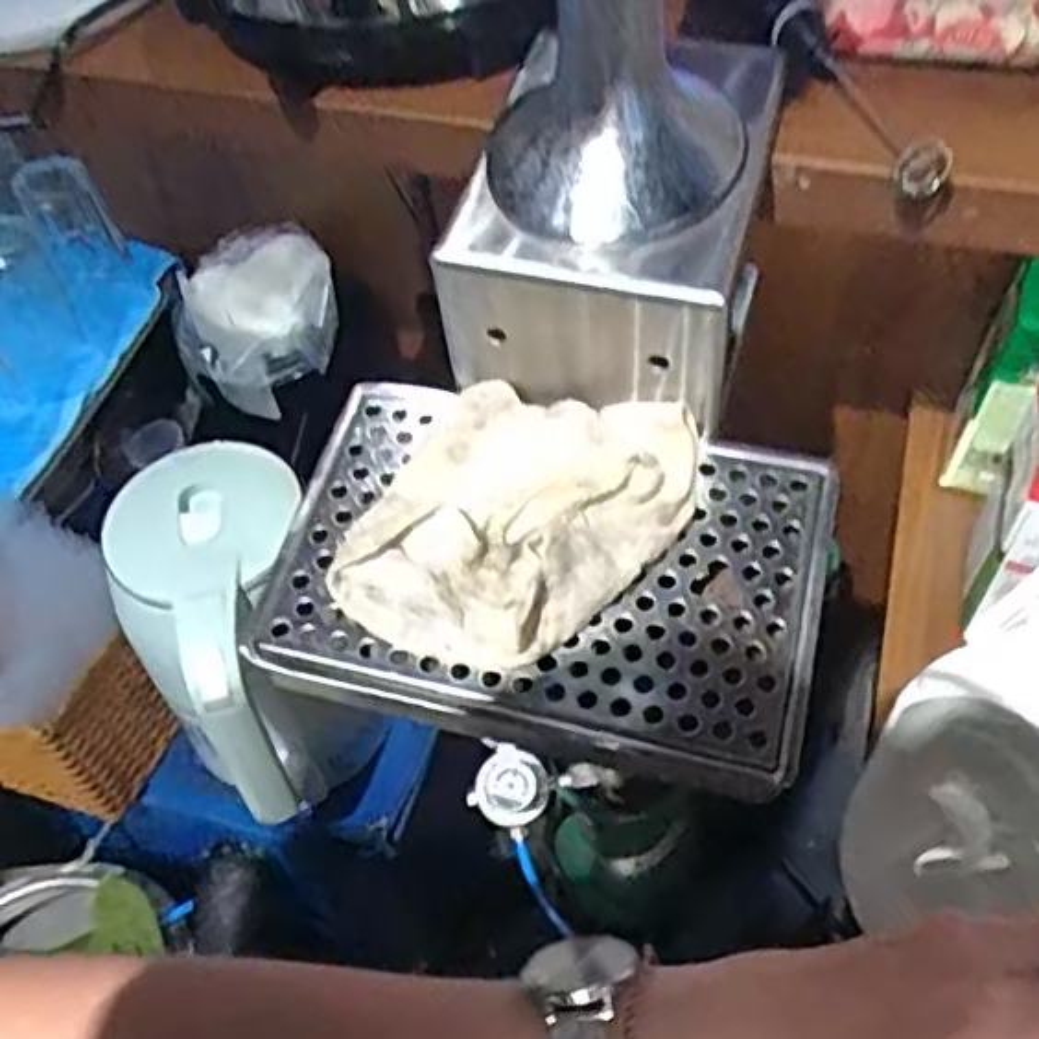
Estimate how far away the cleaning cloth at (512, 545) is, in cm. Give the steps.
Endpoints: (414, 656), (670, 401)
Physical span ≈ 15.9 cm
Apparent span = √((670 - 414)² + (656 - 401)²) = 361 px
Focal length ≈ 1040 px
Depth = focal length × physical span / apparent span = 1040 × 15.9 / 361 = 45.8 cm
